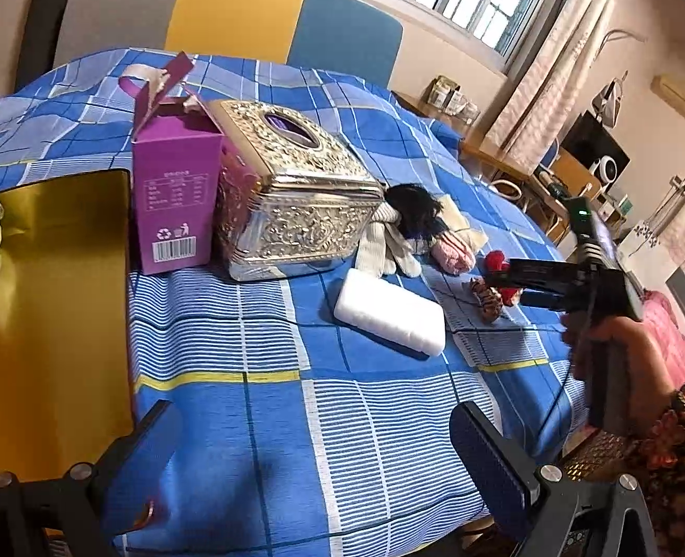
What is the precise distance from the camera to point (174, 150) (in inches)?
6.59

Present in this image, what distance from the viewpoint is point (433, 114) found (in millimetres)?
1187

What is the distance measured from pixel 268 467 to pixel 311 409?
0.050m

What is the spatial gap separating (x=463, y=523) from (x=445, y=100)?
160.0 cm

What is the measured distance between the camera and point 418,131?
2.303ft

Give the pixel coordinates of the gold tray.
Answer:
[20,341]

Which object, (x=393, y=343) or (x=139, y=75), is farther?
(x=393, y=343)

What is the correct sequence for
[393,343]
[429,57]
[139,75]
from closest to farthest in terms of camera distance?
[139,75] → [393,343] → [429,57]

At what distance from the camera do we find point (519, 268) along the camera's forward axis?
0.279 metres

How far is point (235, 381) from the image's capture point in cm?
19.1

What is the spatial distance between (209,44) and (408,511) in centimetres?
107.4

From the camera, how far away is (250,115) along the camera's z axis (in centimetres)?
24.3

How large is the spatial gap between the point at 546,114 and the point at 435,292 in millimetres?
1676

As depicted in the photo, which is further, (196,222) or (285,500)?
(196,222)

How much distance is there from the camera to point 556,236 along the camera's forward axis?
6.175 ft

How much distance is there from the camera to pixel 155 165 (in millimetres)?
166

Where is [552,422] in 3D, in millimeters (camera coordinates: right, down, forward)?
(247, 156, 285)

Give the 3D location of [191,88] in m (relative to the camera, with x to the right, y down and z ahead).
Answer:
(-0.285, -0.386, 0.505)
